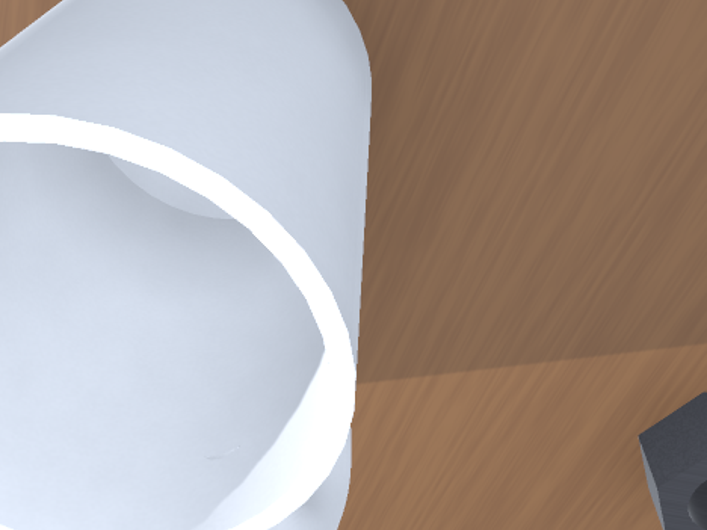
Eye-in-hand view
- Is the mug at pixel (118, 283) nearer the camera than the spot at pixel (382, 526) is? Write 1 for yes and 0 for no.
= 1
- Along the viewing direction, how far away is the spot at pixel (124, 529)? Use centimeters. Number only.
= 12
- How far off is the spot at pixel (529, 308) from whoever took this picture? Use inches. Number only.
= 8
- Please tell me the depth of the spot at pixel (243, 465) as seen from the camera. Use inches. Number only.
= 5
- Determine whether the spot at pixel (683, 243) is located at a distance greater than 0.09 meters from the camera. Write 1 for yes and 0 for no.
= 1
